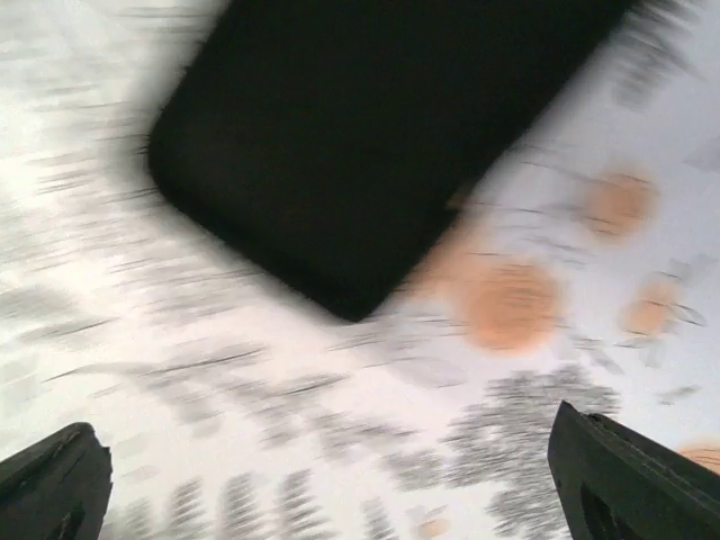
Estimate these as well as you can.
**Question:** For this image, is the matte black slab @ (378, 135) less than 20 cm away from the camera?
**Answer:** yes

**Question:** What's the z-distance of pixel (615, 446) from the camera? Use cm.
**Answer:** 7.9 cm

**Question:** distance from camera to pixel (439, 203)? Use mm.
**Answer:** 129 mm

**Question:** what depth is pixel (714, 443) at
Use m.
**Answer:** 0.174 m

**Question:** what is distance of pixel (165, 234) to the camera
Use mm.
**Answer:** 129 mm

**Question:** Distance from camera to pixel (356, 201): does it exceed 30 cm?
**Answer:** no

